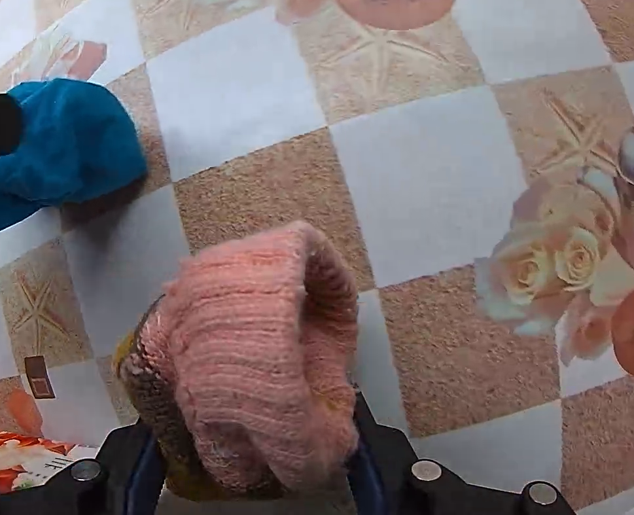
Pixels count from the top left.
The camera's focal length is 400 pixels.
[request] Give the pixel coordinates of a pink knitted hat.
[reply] x=259, y=359
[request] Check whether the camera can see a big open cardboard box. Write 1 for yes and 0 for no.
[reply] 0
